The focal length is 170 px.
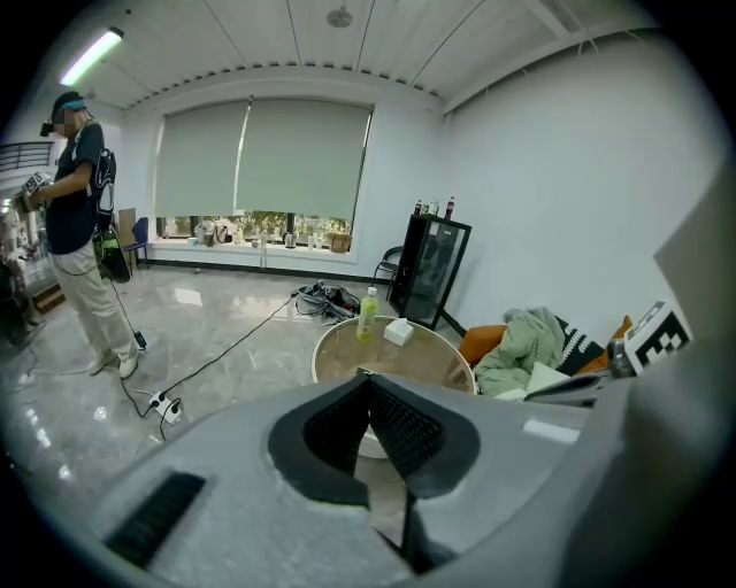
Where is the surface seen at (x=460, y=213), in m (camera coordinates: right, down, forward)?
(1.058, -0.883, 1.761)

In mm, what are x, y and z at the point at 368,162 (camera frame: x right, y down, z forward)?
(4, -1714, 2025)

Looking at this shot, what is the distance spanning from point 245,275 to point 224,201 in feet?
3.72

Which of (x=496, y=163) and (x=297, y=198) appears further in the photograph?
(x=297, y=198)

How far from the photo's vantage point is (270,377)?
87.9 centimetres

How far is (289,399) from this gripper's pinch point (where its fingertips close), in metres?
0.06

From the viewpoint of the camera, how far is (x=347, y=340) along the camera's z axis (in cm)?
66.6

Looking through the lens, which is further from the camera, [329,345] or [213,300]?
[213,300]

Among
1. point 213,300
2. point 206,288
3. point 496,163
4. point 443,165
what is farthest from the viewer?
point 443,165

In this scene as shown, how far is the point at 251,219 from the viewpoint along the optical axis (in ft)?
6.95

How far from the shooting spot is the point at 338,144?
6.397 ft

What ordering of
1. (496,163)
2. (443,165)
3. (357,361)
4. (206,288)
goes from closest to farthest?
1. (357,361)
2. (496,163)
3. (206,288)
4. (443,165)

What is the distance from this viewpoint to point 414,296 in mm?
1643

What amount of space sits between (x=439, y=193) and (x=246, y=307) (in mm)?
2744

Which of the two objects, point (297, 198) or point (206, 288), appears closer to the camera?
point (206, 288)

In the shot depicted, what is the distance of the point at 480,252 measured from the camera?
148.7 cm

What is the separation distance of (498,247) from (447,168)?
1.46 meters

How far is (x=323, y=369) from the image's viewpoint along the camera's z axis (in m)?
0.51

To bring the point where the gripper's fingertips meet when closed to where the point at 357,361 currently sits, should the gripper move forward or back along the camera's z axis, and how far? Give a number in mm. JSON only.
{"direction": "forward", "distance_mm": 461}

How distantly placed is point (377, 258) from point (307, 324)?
146.5 centimetres

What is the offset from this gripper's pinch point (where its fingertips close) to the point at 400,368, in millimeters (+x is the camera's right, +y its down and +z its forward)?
(106, 221, 460)

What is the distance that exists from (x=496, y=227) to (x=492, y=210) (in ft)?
0.59

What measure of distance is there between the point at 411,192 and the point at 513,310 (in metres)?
2.04

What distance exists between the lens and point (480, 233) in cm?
148.1

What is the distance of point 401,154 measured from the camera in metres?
2.01

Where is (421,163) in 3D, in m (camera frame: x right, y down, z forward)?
(0.751, -1.787, 2.078)

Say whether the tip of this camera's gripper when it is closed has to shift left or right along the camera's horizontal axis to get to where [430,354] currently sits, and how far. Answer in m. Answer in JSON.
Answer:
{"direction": "right", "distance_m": 0.249}
